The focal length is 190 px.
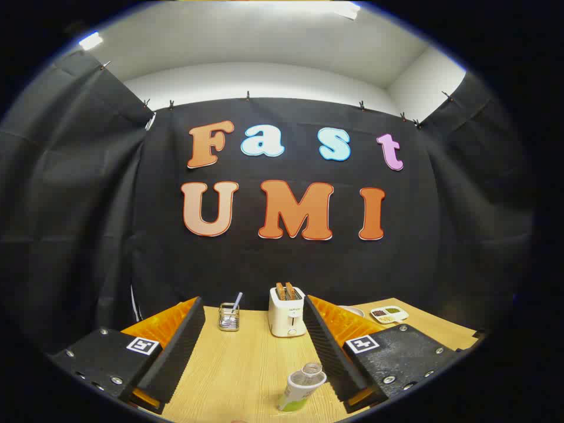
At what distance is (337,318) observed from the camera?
0.344 feet

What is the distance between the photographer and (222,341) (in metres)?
0.45

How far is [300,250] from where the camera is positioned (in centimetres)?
85.5

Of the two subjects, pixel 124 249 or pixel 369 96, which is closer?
pixel 124 249

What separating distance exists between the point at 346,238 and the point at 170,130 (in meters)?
1.21

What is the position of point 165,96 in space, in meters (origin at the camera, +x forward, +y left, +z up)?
(1.065, 0.882, 1.100)

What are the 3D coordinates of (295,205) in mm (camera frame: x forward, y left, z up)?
(884, -64, 33)

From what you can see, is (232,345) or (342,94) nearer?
(232,345)

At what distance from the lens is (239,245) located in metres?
0.84

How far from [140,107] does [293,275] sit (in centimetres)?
149.4

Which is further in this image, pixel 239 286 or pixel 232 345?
pixel 239 286

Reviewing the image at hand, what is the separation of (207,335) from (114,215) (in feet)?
2.49

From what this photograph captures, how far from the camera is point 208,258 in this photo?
0.81 m

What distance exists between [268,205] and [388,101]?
1546 millimetres

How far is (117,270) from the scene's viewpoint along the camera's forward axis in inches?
24.26

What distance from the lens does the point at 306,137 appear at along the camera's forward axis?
97.0cm

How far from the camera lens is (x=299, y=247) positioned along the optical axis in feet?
2.81
